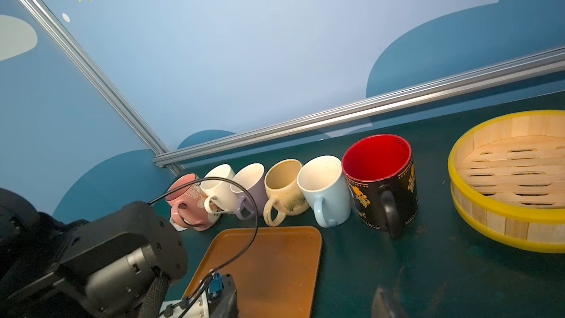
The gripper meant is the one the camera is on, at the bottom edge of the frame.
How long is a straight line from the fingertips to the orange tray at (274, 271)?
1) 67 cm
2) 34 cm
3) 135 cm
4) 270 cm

2) 34 cm

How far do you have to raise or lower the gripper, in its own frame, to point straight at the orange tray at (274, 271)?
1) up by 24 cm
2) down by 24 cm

2) down by 24 cm

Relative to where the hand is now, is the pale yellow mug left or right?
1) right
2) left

2) left

